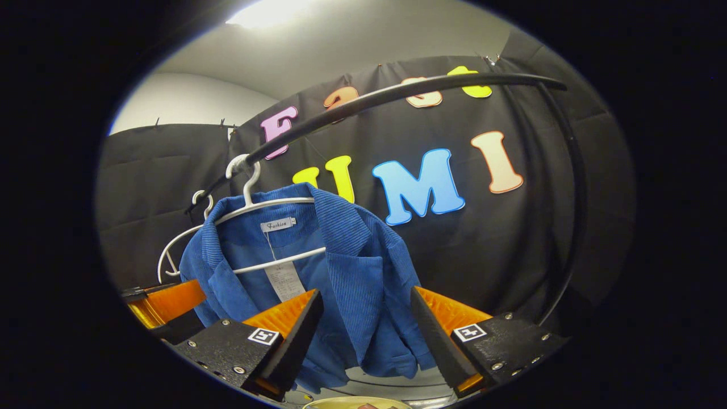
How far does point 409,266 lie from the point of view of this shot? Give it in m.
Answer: It's about 0.269 m away.
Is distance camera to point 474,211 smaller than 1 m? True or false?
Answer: true
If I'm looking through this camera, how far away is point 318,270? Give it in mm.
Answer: 250 mm from the camera.
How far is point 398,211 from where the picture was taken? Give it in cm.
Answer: It's about 75.0 cm away.
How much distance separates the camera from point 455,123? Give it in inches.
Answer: 25.5 in from the camera.
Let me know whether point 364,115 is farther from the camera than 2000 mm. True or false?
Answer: false
